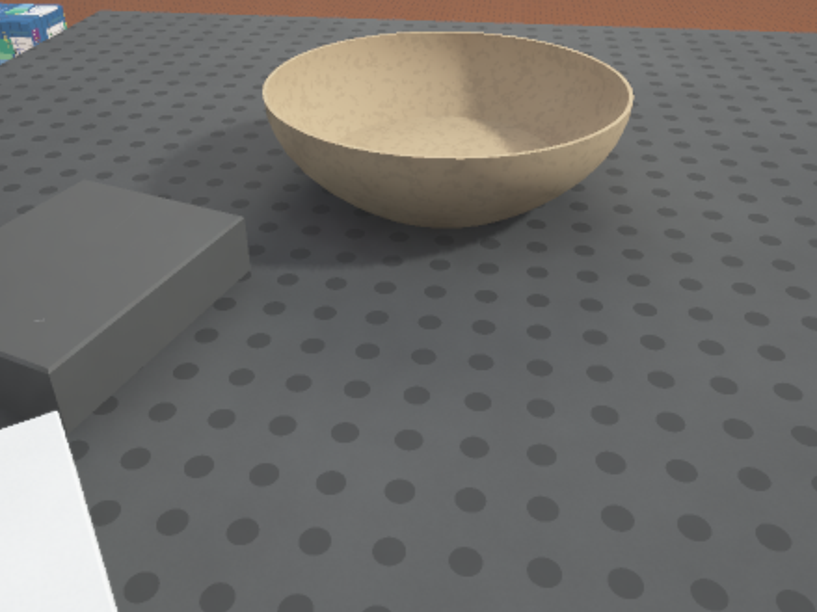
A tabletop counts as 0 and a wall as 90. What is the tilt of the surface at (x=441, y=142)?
0 deg
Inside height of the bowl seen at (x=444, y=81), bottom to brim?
0.031 meters
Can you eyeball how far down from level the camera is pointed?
36 deg
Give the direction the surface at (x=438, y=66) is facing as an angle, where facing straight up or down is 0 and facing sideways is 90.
65 deg
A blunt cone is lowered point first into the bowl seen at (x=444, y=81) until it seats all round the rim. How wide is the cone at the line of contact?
0.125 meters
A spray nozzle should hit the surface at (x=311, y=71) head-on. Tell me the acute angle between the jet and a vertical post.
76 deg
